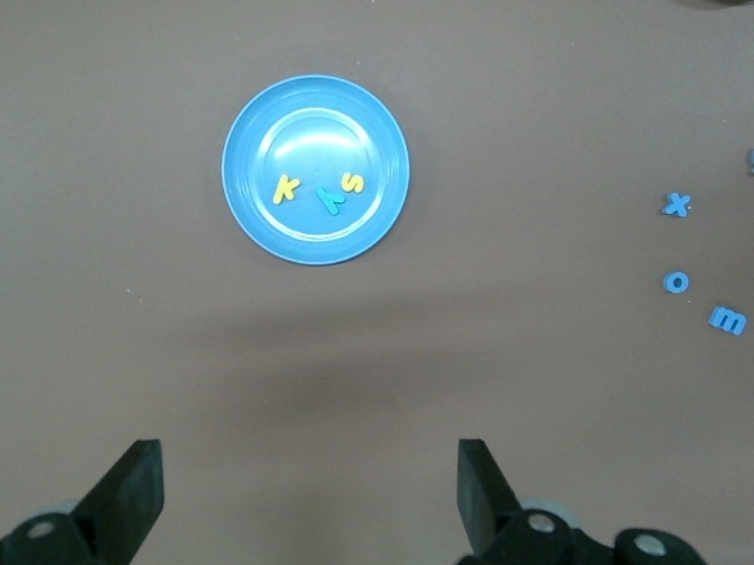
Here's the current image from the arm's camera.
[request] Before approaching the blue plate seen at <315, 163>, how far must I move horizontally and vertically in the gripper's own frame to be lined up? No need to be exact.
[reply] left by 1 inch, up by 5 inches
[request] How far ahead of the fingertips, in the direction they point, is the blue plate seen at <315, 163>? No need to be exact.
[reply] 16 inches
